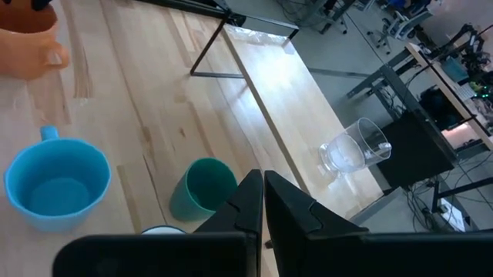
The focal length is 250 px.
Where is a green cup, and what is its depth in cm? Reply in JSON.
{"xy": [206, 187], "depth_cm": 40.0}
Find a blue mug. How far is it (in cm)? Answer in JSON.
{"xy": [57, 177], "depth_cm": 31.9}
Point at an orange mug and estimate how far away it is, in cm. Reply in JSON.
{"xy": [28, 26], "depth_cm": 35.8}
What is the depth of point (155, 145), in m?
0.435
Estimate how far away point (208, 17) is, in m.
0.725
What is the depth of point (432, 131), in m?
2.308
